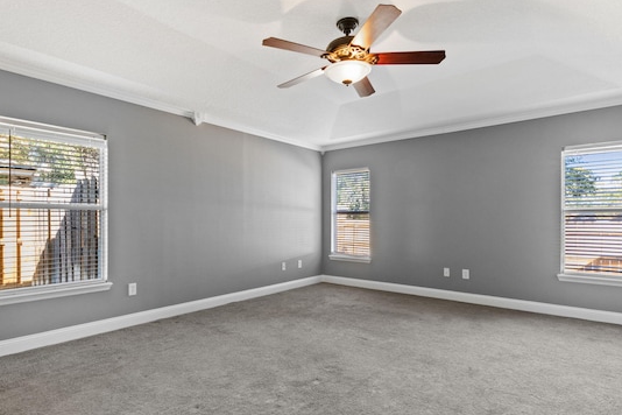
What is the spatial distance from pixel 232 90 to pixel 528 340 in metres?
3.98

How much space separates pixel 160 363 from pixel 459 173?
4521 millimetres

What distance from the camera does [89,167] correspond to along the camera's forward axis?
3620mm

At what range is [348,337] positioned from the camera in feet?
11.8

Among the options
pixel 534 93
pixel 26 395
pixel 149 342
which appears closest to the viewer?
pixel 26 395

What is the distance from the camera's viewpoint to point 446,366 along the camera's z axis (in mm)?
2939

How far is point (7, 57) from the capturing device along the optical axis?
9.75ft

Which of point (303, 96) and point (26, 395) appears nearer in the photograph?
point (26, 395)

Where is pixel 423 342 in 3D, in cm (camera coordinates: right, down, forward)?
(106, 128, 351)

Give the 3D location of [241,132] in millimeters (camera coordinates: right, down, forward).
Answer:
(-1004, -1074, 5221)

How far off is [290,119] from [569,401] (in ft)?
13.7

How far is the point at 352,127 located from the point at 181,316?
11.8ft

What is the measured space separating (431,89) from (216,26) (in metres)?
2.61

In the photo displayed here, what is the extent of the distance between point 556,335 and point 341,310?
2235 millimetres

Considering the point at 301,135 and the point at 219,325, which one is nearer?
the point at 219,325

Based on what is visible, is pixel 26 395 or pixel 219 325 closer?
pixel 26 395

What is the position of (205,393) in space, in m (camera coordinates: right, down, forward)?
(-0.71, 1.25, 2.39)

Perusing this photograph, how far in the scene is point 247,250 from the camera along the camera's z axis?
5282 mm

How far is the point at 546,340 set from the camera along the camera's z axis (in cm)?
362

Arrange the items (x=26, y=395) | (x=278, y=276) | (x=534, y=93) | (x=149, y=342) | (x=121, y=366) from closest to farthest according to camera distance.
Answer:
(x=26, y=395) < (x=121, y=366) < (x=149, y=342) < (x=534, y=93) < (x=278, y=276)

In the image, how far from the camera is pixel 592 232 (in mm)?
4444

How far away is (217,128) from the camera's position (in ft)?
16.0

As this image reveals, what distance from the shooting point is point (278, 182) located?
5853 millimetres
